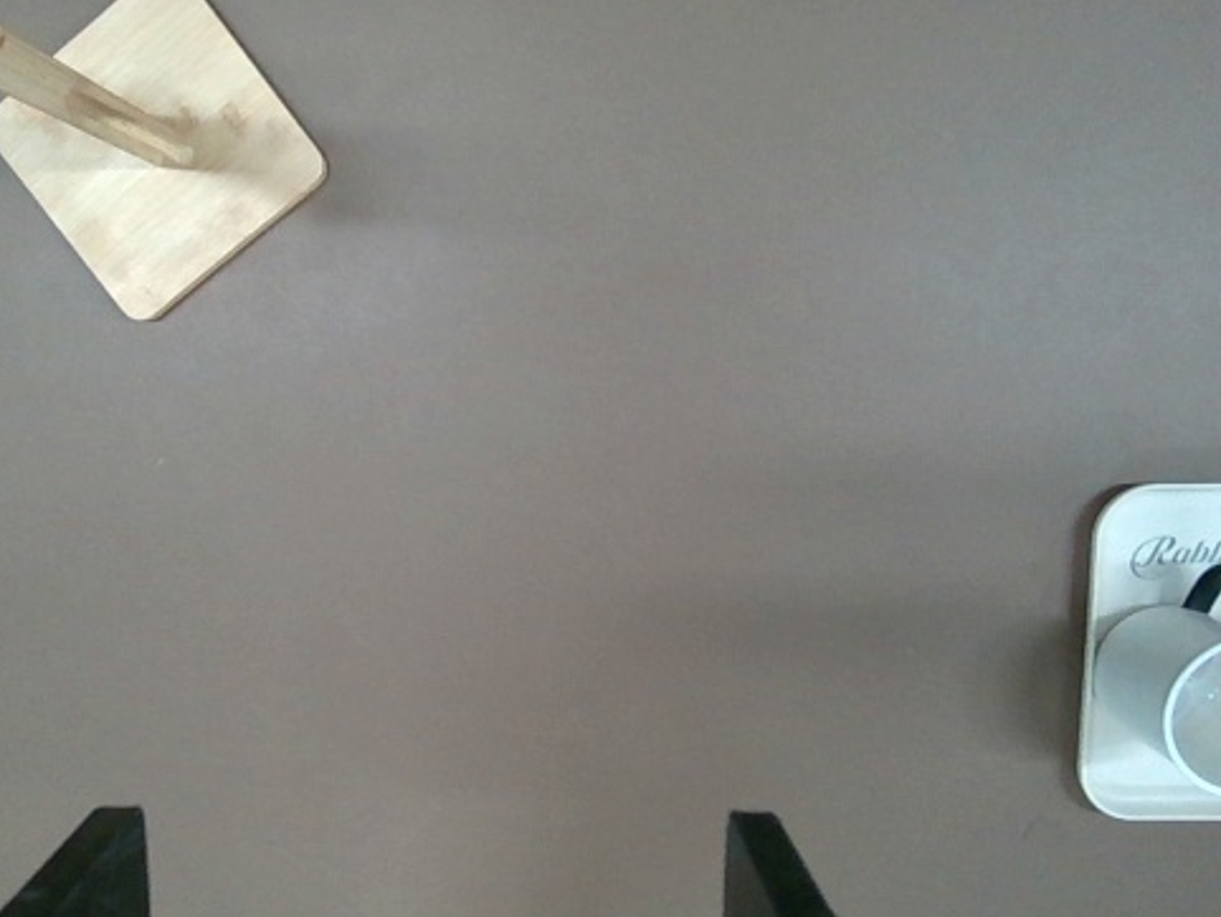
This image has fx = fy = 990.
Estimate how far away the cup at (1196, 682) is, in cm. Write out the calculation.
True size ≈ 12.6 cm
Endpoints: (1196, 581), (1196, 784)
Size in pixels = 784 - 581 = 203 px
Depth = focal length × true size / size in pixels = 990 × 12.6 / 203 = 61.4 cm
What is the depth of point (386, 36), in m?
0.602
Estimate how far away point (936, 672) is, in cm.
63.8
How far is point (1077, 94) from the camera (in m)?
0.585
